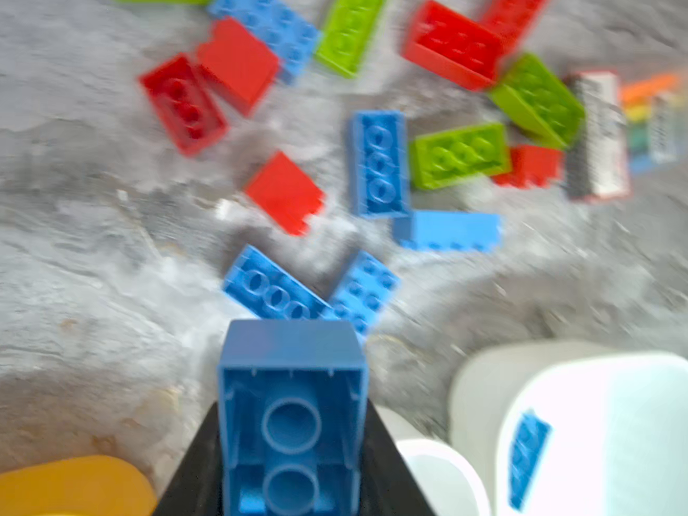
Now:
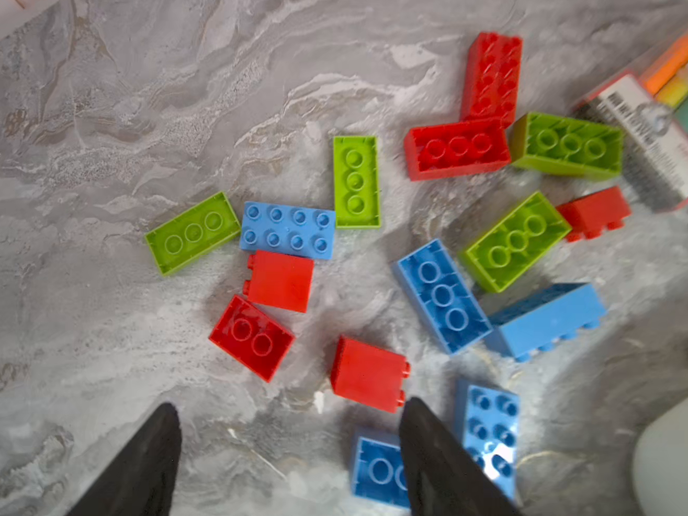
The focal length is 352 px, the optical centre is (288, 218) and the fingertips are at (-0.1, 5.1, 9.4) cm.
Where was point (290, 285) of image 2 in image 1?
[247, 72]
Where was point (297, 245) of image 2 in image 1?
[270, 41]
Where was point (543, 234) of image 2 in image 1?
[486, 162]
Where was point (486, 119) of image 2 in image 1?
[494, 33]
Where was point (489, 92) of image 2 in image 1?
[509, 12]
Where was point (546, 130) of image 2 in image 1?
[535, 77]
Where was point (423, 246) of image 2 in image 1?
[385, 109]
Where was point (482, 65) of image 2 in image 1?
out of view
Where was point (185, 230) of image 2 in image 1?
out of view
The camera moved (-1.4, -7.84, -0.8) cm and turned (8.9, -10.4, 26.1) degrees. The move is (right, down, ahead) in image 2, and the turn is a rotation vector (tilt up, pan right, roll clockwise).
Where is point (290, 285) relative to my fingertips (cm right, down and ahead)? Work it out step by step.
Same point in image 1: (247, 72)
Lens distortion: small, but non-square pixels can throw off triangulation
Depth: about 22.4 cm
Right of the camera: about 0.1 cm
Down from the camera: about 4.0 cm
From the fingertips = (right, down, depth) - fingertips = (0.1, 4.0, 22.4) - (-0.1, 5.1, 9.4) = (0.2, -1.1, 13.0) cm
Between the fingers? no
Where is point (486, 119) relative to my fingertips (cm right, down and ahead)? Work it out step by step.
Same point in image 1: (494, 33)
Lens distortion: small
Without the rotation = (494, 33) rotated by (-8.9, 10.4, -26.1) degrees = (467, -3)
Disparity in y = -3 - 119 = -122 px
Pixels from centre = -3 - 218 = -221 px
Depth = (focal length * move down - pixels from centre * move ahead) / disparity = (352 * (-7.84) - (-221) * (-0.8)) / (-122) = (-2759.68 - 176.8) / (-122) = -2936.48 / (-122) = 24.1 cm
Right of the camera: about 13.6 cm
Down from the camera: about -6.4 cm
From the fingertips = (right, down, depth) - fingertips = (13.6, -6.4, 24.1) - (-0.1, 5.1, 9.4) = (13.7, -11.5, 14.7) cm
Between the fingers? no
